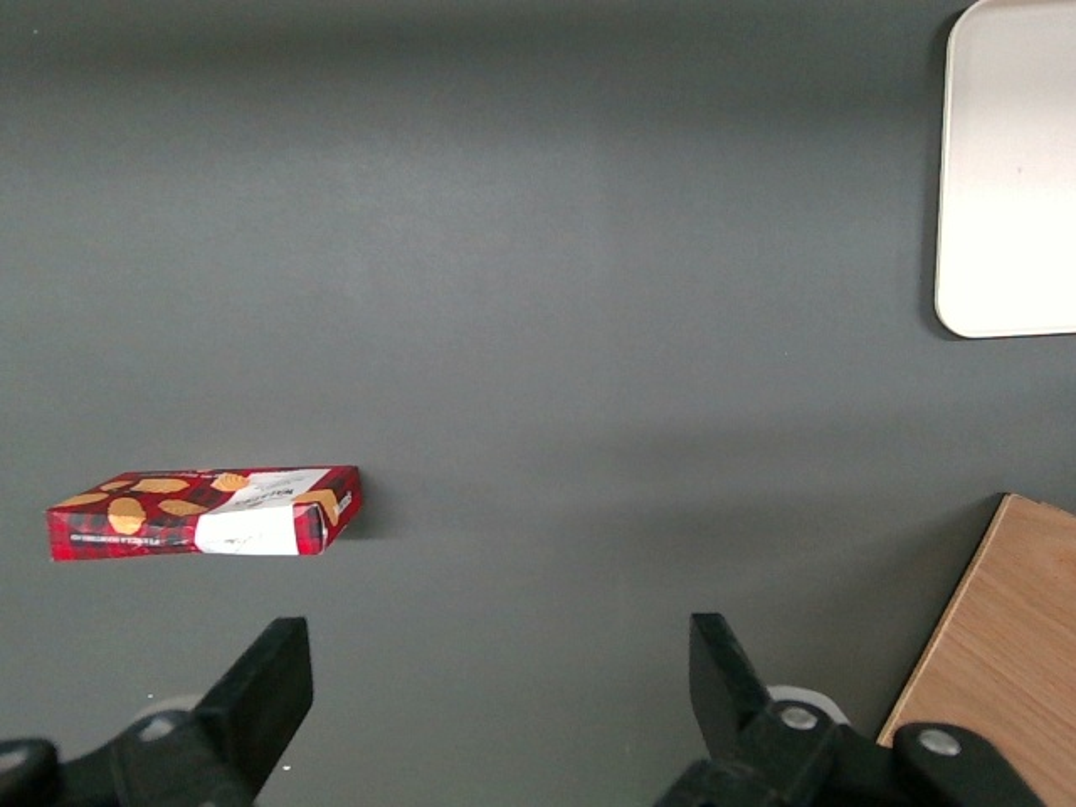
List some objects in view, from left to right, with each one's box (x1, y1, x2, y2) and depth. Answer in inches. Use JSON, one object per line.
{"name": "red cookie box", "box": [45, 466, 361, 562], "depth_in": 18.6}
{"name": "white tray", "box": [936, 0, 1076, 338], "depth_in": 21.2}

